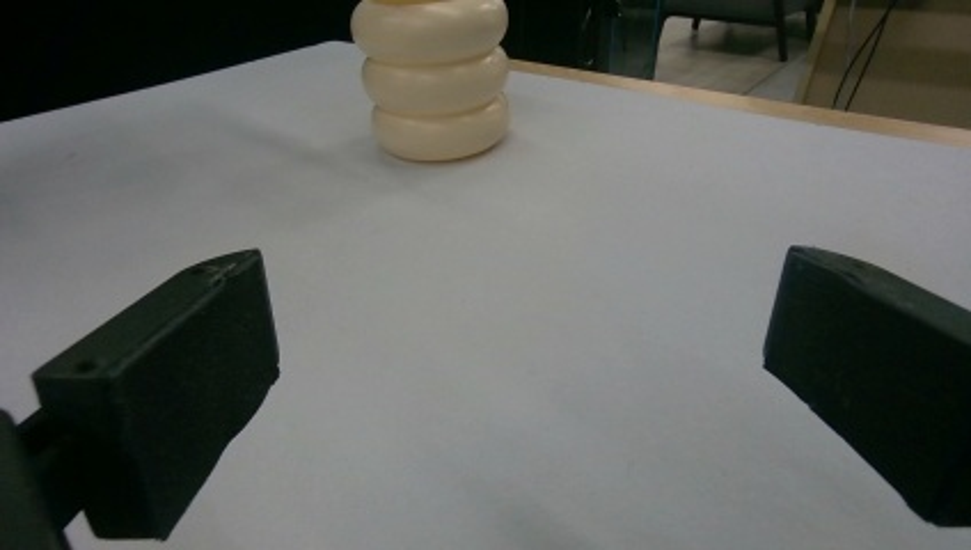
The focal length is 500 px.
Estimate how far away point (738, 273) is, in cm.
22.8
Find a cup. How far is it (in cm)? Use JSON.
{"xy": [431, 79], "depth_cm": 31.1}
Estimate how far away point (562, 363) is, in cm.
19.2
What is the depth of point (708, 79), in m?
2.683
